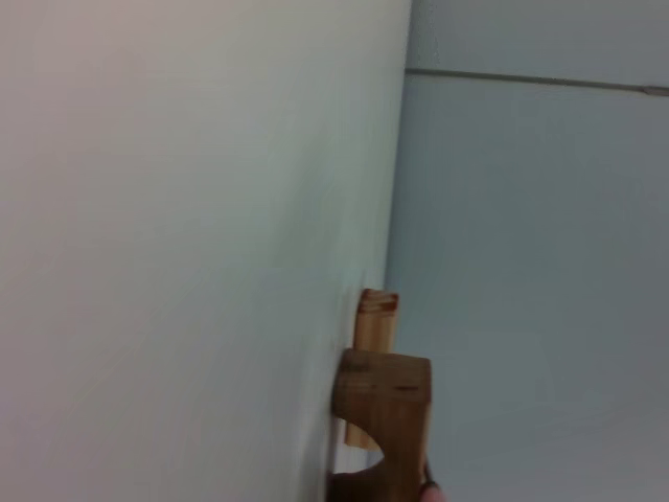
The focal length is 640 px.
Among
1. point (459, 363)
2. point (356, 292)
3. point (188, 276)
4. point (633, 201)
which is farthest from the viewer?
point (459, 363)

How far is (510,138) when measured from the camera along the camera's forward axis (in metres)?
0.45

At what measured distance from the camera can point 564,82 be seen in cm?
43.4

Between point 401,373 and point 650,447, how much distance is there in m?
0.41

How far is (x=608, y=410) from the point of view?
1.666ft

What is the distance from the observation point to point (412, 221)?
48.9cm

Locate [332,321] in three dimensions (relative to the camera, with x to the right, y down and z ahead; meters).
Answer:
(0.002, 0.020, 0.185)

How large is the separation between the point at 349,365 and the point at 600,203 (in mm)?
314

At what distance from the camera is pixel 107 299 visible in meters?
0.05

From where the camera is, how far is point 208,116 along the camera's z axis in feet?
0.21

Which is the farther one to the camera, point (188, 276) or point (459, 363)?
point (459, 363)

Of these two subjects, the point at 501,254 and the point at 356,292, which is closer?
the point at 356,292

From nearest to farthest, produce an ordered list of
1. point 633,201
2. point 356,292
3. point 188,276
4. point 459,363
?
point 188,276, point 356,292, point 633,201, point 459,363

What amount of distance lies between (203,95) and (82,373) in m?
0.03

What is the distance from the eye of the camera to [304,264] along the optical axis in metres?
0.13

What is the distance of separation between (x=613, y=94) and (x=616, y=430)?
0.27 m

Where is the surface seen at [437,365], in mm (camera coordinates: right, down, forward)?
(91, 92, 527)

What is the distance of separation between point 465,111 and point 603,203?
117 millimetres

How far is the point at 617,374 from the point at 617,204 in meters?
0.14

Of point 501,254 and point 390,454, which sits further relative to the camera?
point 501,254

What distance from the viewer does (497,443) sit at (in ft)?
1.79

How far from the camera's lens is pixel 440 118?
458 millimetres

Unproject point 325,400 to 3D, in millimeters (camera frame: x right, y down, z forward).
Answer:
(-1, 43, 188)
